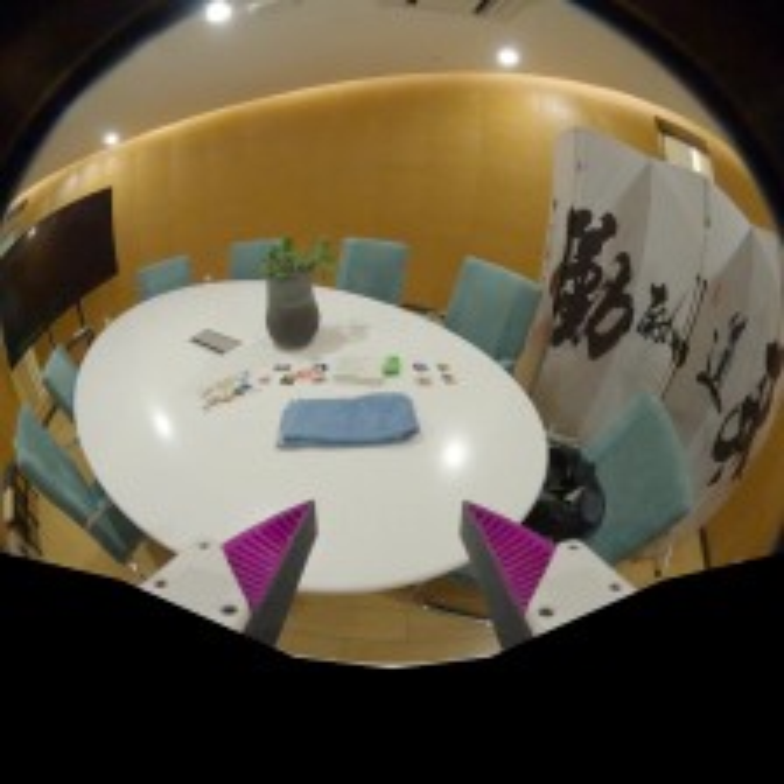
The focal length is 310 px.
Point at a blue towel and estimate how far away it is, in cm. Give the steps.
Location: (386, 418)
Opposite edges: (280, 426), (416, 415)
Span in pixels = sqrt((416 - 280)^2 + (426 - 415)^2) = 136 px
Real span: about 35.4 cm
Depth = focal length * real span / span in pixels = 310 * 35.4 / 136 = 80.7 cm
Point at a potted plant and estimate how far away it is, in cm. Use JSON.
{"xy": [292, 313], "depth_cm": 98.7}
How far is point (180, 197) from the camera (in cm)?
231.8
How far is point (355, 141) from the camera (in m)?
2.310
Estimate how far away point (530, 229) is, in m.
2.163
